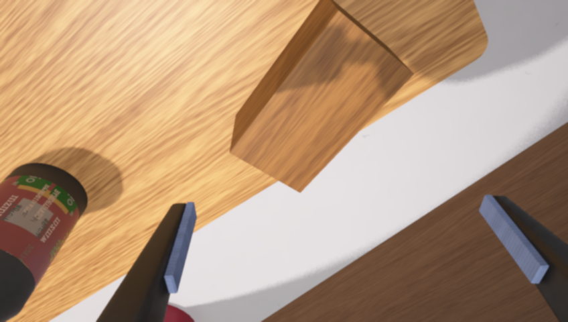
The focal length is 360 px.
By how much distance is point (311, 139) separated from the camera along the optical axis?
0.619 ft

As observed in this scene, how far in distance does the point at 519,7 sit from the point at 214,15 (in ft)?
0.561

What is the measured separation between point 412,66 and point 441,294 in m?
1.561

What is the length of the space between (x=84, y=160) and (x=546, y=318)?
6.817 feet

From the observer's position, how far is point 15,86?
21.3 cm

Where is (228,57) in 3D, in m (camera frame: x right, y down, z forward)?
(-0.033, -0.060, 0.208)

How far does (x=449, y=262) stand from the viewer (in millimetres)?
1407

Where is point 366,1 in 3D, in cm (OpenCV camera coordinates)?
(4.5, -8.7, 19.4)

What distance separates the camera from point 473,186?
1.197 m

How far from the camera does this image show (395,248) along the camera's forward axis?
1351mm

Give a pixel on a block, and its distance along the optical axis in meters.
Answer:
(316, 96), 0.175 meters

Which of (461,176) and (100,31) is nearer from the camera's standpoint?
(100,31)

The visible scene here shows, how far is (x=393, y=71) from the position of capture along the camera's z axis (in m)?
0.170

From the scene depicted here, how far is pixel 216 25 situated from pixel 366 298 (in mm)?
1521

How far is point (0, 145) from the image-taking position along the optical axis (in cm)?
23.5

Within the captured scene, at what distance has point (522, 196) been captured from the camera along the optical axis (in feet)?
4.036

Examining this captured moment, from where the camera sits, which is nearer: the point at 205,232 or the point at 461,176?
the point at 461,176

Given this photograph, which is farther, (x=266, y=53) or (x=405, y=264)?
(x=405, y=264)
